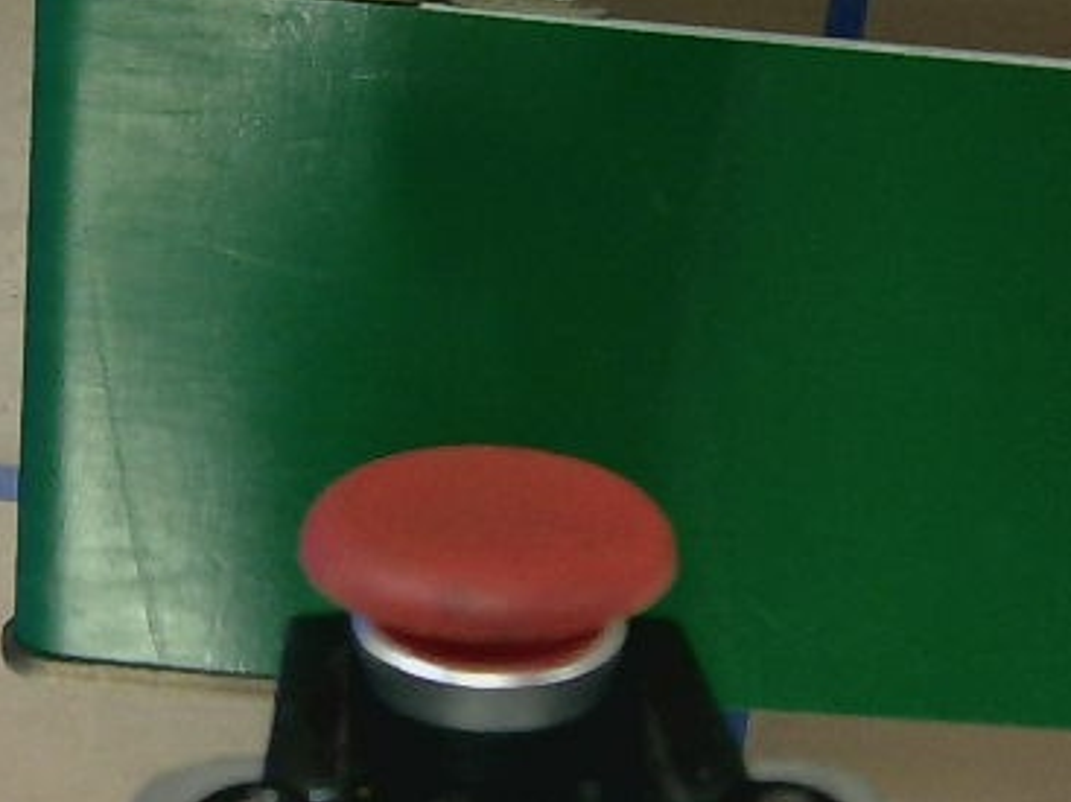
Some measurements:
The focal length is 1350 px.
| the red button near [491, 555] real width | 4.1 centimeters |
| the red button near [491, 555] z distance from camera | 14.4 centimeters |
